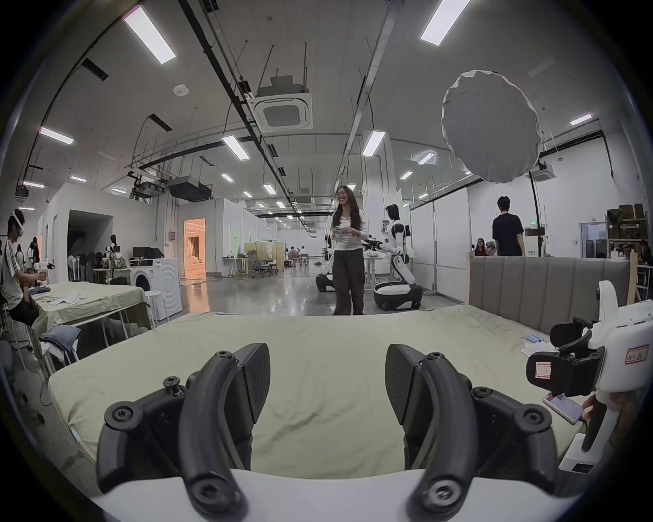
What's the distance from my viewpoint to the point at (x=231, y=270)?
Answer: Roughly 7.12 metres from the viewpoint.
How far is the point at (x=233, y=301) from where the picture was taken?
Answer: I'd say 3.42 metres.
camera to the point at (x=203, y=275) longer than camera to the point at (x=363, y=322)? Answer yes or no.
Answer: yes
Please estimate how far the point at (x=233, y=301) lies from the point at (x=475, y=297).
Answer: They're about 3.72 metres apart.
